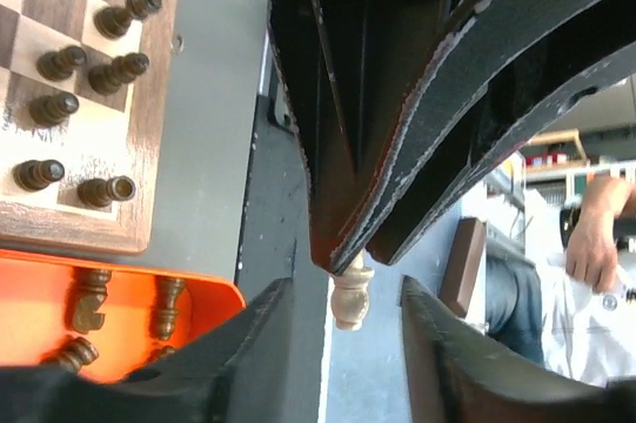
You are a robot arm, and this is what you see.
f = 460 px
As seen in the photo, from the gripper the orange tray located at (x=15, y=294) is off to the left.
Direction to move the gripper sideways, away from the board located at (x=28, y=0): right.
The way the board located at (x=28, y=0) must go, vertically in the frame, to land at the orange tray located at (x=15, y=294) is down.
